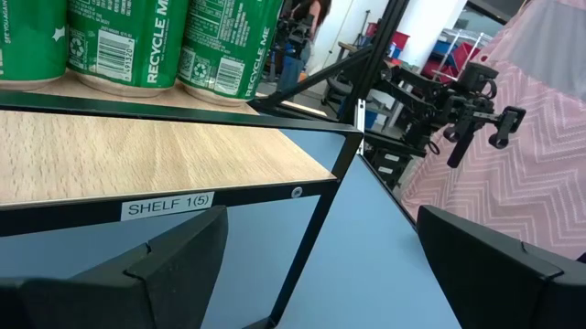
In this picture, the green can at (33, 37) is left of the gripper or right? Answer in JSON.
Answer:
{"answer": "left"}
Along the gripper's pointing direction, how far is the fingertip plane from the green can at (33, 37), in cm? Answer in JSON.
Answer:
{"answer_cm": 5.6}
